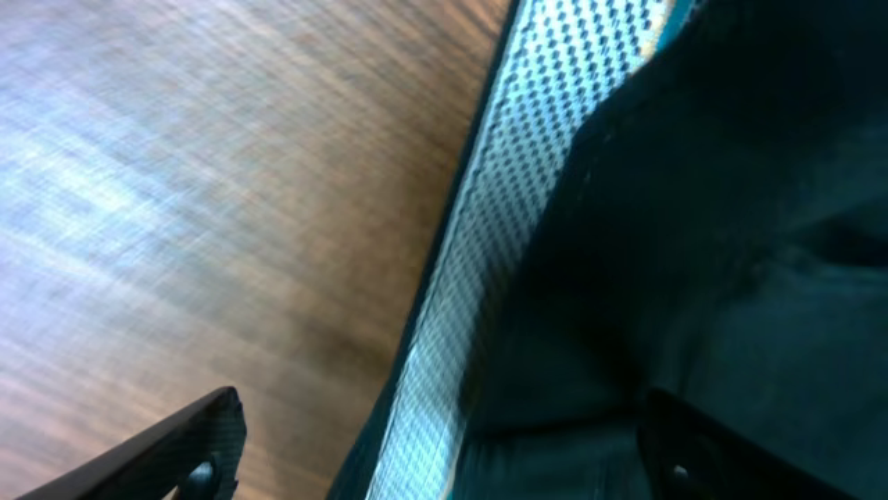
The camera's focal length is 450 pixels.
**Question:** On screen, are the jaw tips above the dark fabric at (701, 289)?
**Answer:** no

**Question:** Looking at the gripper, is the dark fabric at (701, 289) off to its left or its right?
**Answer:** right

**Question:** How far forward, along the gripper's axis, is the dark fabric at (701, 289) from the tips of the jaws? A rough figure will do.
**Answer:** 1 inch

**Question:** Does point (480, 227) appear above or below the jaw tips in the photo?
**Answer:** above

